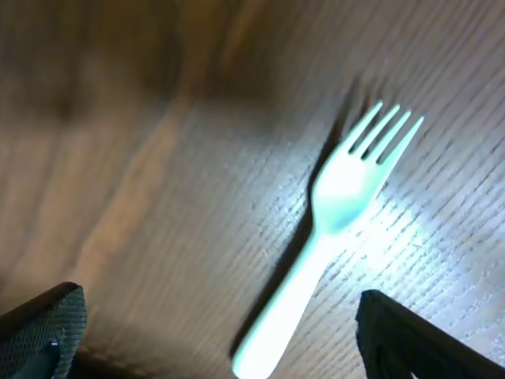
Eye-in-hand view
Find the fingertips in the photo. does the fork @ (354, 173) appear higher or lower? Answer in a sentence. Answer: In the photo, the fork @ (354, 173) appears higher than the fingertips.
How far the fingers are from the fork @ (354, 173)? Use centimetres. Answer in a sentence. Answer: The distance separating the fork @ (354, 173) from the fingertips is 8.4 cm.
